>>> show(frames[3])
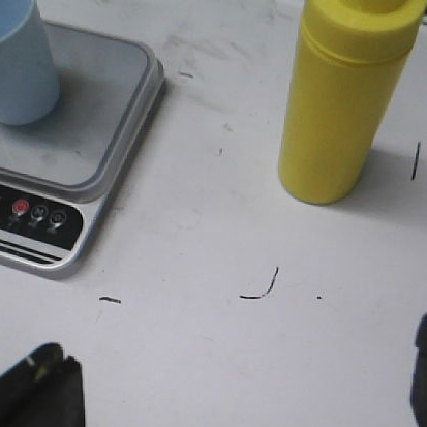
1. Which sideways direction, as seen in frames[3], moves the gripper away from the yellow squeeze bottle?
left
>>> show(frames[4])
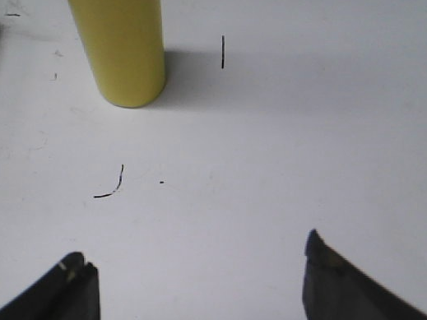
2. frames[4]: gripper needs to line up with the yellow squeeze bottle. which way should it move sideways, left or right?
left
